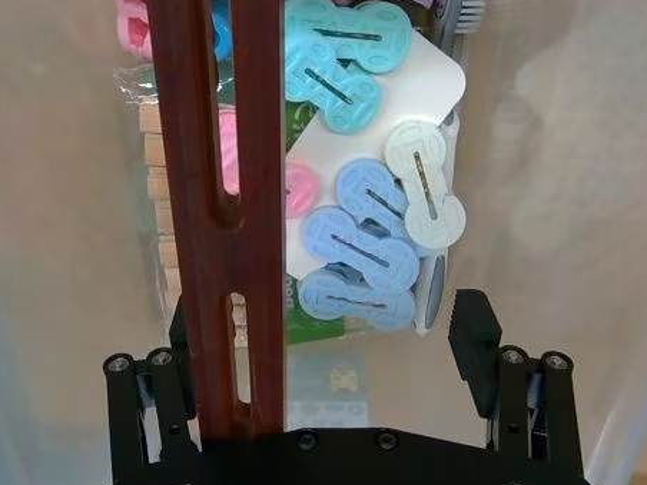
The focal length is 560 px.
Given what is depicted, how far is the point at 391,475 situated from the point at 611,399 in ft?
0.943

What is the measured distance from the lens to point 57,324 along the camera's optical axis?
343mm

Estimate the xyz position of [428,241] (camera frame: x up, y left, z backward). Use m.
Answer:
(0.001, -0.044, -0.238)

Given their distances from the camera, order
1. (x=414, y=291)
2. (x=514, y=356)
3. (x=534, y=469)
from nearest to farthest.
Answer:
(x=534, y=469) → (x=514, y=356) → (x=414, y=291)

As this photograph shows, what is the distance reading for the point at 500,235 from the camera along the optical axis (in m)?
0.289

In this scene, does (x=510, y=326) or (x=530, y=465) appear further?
(x=510, y=326)

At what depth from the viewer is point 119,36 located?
0.227 metres

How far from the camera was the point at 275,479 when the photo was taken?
0.373ft

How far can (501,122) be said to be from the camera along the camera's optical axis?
0.258 meters

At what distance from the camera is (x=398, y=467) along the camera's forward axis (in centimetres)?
11.7

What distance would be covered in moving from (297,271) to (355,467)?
142 mm

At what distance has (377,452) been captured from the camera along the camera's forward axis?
120 mm

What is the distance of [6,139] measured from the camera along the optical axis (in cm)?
27.8

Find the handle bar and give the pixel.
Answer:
(246, 122)

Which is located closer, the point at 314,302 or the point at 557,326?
the point at 314,302

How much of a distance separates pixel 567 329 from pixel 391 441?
0.759 feet

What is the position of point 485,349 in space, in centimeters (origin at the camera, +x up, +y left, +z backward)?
(-3.0, -4.6, -16.0)

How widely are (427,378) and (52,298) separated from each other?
0.745 feet
